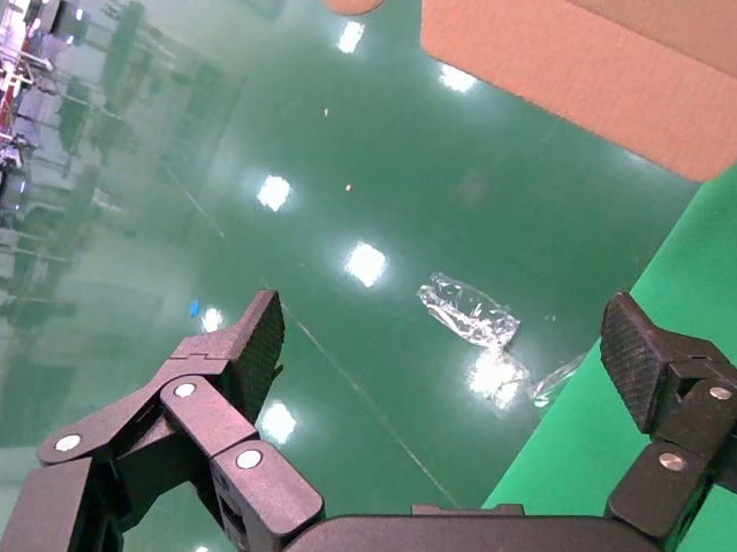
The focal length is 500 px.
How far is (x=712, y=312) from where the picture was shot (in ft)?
0.769

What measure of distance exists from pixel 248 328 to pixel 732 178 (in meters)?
0.249

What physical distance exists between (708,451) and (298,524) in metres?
0.069

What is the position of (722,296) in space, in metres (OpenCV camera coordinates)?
(0.175, 0.010, 0.232)

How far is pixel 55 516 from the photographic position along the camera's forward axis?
79 millimetres

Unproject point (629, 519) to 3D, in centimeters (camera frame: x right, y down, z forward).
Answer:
(3.8, 3.6, 6.9)

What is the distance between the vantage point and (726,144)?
0.187m

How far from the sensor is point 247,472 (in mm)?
84

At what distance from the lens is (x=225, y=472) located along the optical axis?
85mm

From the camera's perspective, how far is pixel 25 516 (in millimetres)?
80

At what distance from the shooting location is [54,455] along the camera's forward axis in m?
0.093

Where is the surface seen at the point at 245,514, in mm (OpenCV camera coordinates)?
(-20, 39, 82)

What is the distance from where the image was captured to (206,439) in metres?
0.093

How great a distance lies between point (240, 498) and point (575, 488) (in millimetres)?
248

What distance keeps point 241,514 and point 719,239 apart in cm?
25.8

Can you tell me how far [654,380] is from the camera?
114mm
